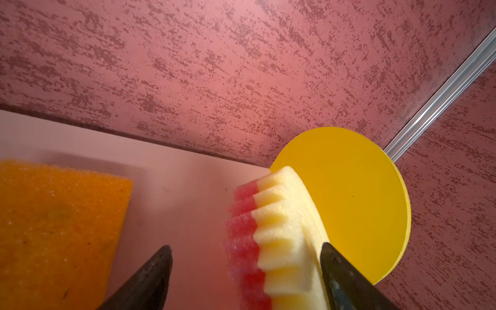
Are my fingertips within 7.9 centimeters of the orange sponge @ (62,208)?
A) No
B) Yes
A

